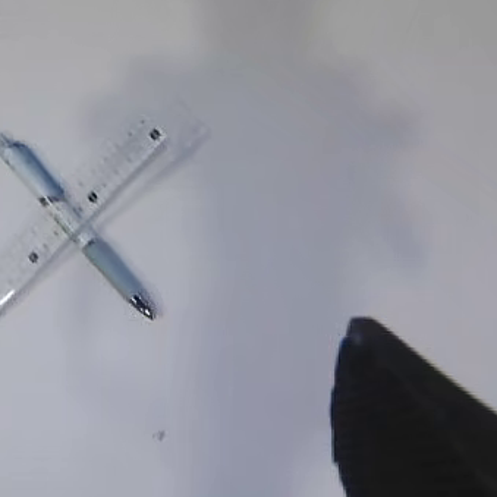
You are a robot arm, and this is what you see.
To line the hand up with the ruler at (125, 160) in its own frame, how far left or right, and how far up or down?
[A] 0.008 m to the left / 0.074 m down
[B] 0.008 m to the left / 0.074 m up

A

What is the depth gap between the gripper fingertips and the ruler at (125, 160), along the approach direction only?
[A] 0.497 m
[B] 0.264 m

B

